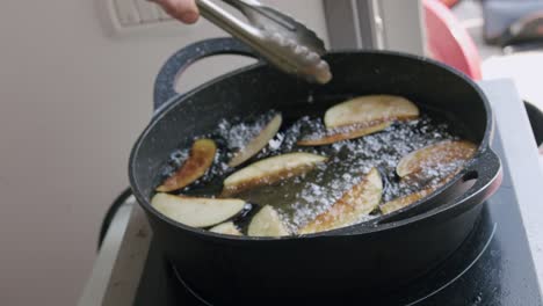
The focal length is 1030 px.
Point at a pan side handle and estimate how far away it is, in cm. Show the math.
Location: (188, 60)
Opposite edges: (153, 93), (234, 38)
Size in pixels = sqrt((234 - 153)^2 + (93 - 38)^2) = 98 px
True size ≈ 8.1 cm
Depth = focal length * true size / size in pixels = 1030 * 8.1 / 98 = 85.1 cm
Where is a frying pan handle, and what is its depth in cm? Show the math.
Location: (469, 194)
Opposite edges: (370, 224), (500, 168)
Size in pixels = sqrt((500 - 370)^2 + (224 - 168)^2) = 142 px
True size ≈ 9.1 cm
Depth = focal length * true size / size in pixels = 1030 * 9.1 / 142 = 66.0 cm
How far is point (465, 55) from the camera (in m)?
1.052
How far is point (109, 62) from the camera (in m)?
1.003
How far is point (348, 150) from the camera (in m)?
0.824
